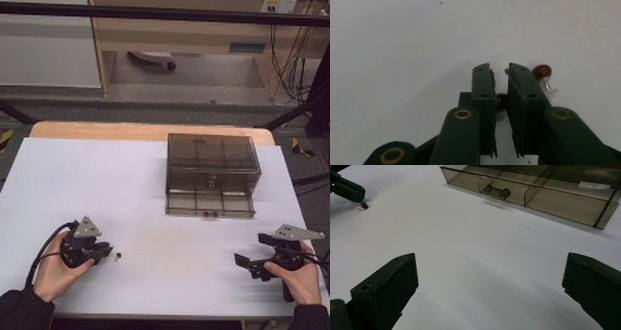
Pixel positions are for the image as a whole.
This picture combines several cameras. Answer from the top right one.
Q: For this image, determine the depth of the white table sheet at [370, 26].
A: about 0.131 metres
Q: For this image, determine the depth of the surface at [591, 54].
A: about 0.131 metres
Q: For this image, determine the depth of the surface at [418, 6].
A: about 0.138 metres
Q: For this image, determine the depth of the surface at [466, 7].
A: about 0.139 metres
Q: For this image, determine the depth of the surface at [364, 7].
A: about 0.136 metres
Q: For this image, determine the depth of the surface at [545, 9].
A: about 0.141 metres
